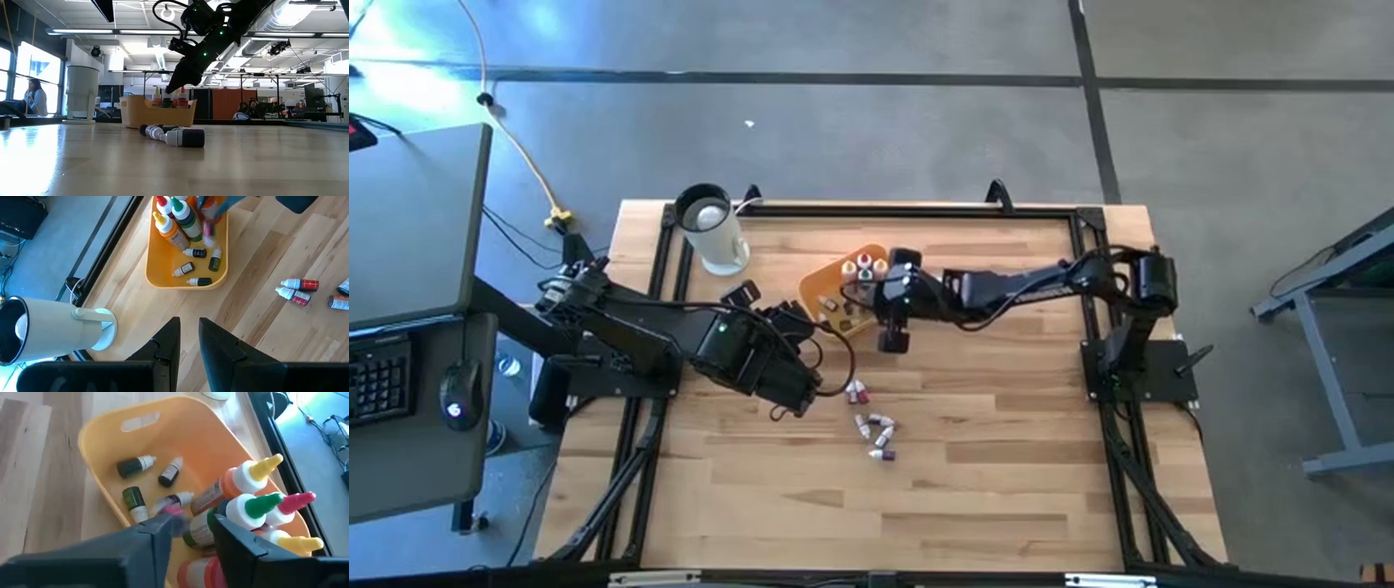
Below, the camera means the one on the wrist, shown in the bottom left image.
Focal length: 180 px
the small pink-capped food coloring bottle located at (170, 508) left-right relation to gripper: Left
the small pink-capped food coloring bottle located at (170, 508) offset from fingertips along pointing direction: 0.08 m
